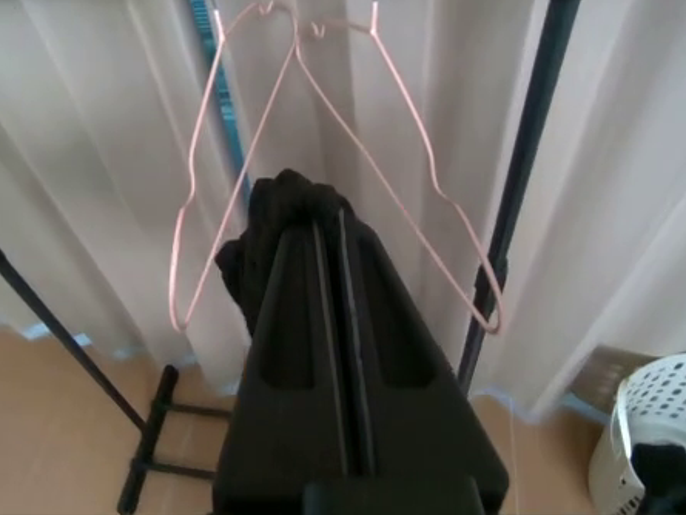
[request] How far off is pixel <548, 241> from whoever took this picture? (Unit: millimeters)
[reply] 918 mm
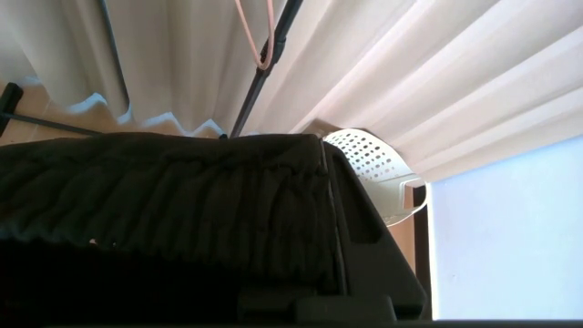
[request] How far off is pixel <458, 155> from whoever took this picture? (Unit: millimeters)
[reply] 1177 mm
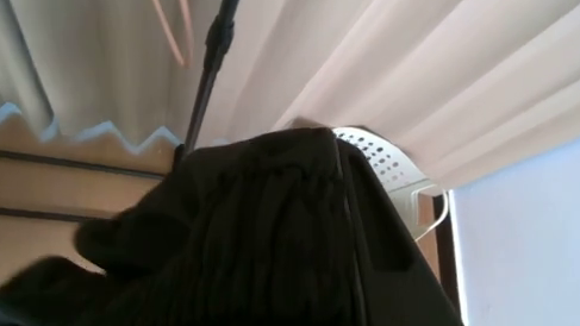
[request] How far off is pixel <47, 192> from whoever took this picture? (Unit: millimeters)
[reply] 1129 mm
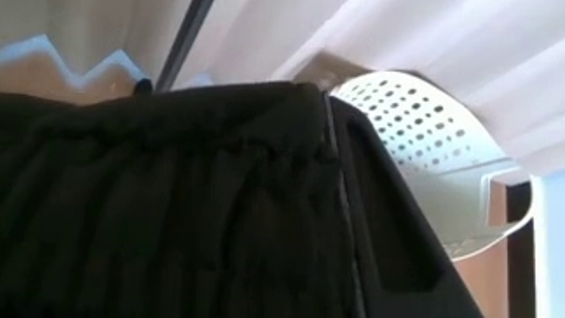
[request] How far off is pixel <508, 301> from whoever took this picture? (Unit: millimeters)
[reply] 1487 mm
